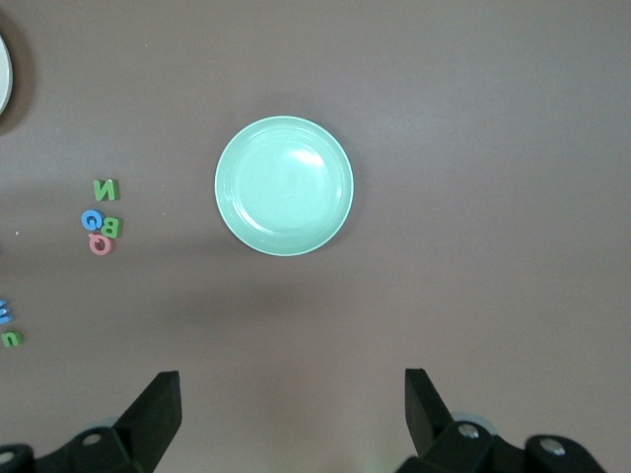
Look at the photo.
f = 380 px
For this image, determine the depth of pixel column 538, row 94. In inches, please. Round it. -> approx. 21 inches
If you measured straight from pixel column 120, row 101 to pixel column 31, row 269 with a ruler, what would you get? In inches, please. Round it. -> approx. 12 inches
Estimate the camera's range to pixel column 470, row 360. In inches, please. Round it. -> approx. 24 inches
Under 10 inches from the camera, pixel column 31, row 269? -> no
